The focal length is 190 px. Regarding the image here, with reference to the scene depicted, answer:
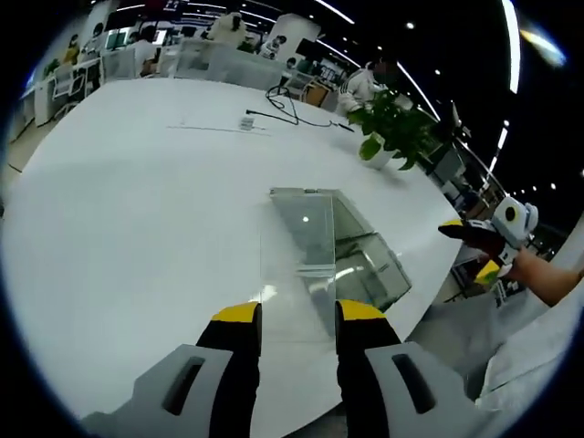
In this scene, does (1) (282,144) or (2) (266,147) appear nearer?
(2) (266,147)

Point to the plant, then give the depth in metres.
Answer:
(392, 123), 0.569 metres

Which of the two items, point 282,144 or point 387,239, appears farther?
point 282,144

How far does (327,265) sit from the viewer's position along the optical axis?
0.134 meters

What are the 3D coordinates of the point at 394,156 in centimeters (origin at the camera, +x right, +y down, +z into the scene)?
(44.0, -27.8, 75.0)

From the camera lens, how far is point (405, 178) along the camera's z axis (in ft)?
3.051

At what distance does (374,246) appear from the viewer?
323mm

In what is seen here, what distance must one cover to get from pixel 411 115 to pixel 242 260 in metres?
0.731

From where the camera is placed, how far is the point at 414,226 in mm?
549

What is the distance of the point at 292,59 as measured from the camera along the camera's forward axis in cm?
304.5

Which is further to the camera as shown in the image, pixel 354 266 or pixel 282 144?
pixel 282 144

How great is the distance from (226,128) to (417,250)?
614mm

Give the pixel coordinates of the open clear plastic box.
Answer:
(370,265)

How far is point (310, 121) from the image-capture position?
791mm

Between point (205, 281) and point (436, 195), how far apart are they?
1536 millimetres

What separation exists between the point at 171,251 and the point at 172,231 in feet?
0.097

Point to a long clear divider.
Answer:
[297, 247]

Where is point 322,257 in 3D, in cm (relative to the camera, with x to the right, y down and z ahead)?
(1.9, 2.8, 13.5)

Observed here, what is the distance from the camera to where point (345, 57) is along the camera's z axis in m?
3.734

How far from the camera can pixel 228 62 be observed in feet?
2.544
